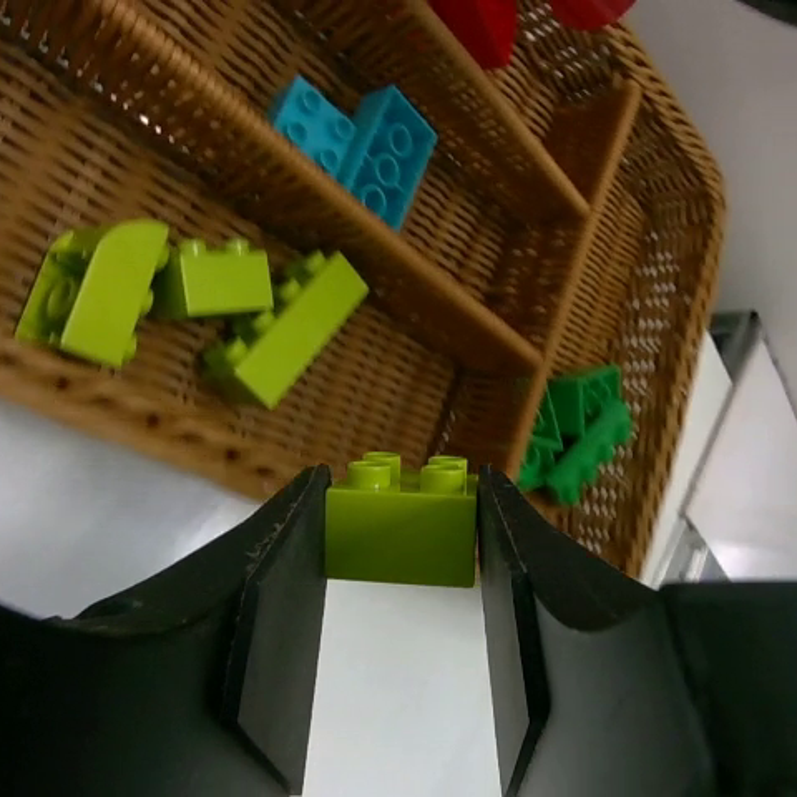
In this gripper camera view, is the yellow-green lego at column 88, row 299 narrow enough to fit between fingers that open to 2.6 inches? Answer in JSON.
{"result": true}

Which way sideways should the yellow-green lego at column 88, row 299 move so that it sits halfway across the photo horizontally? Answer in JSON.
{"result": "right"}

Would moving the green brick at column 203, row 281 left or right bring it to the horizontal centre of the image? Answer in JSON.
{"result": "right"}

